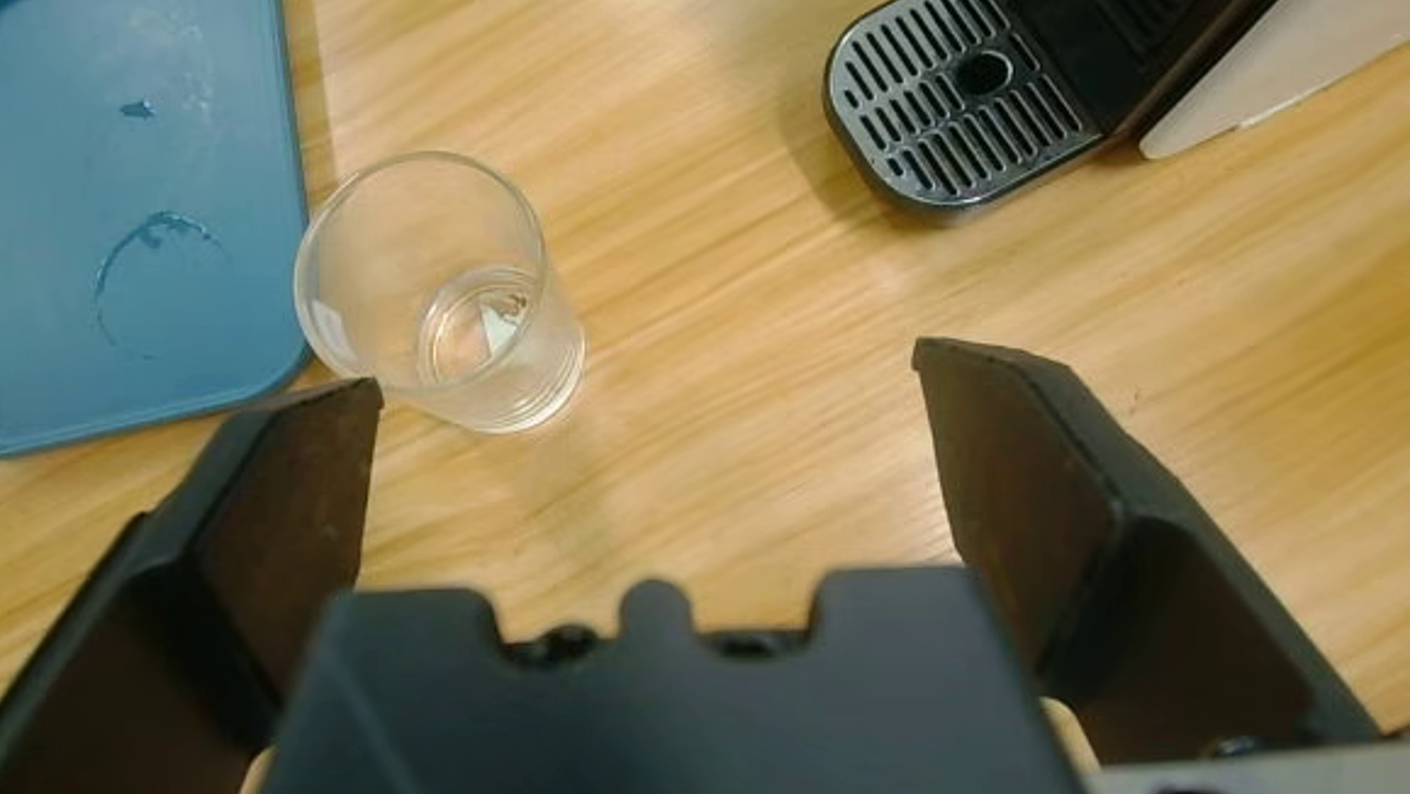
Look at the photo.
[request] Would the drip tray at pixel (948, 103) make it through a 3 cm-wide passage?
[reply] No.
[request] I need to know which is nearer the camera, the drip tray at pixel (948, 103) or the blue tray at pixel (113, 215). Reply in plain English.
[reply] Of the drip tray at pixel (948, 103) and the blue tray at pixel (113, 215), the shallower in depth is the drip tray.
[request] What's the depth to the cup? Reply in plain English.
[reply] The photo places the cup at a depth of 28 cm.
